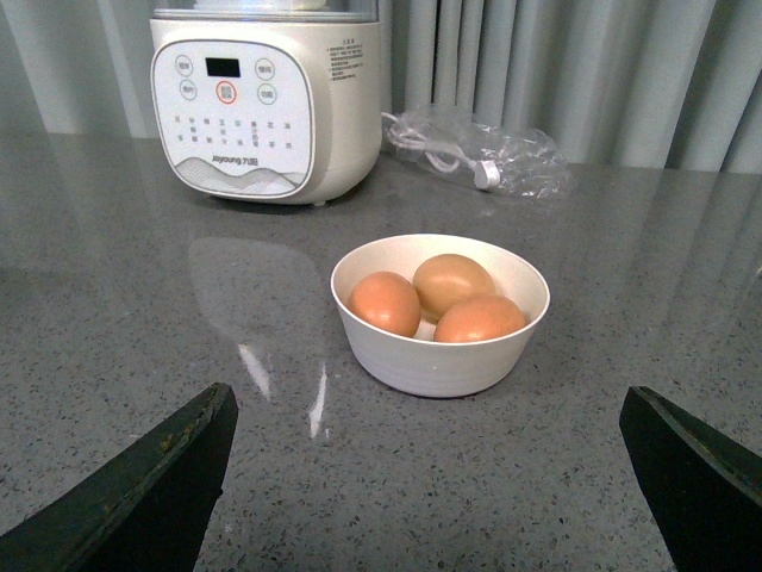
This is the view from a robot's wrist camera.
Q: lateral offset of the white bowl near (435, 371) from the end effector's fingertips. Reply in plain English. About 0.7 inches to the right.
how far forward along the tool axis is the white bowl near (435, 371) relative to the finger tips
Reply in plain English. Approx. 4.1 inches.
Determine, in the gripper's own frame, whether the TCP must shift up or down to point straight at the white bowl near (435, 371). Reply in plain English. Shift down.
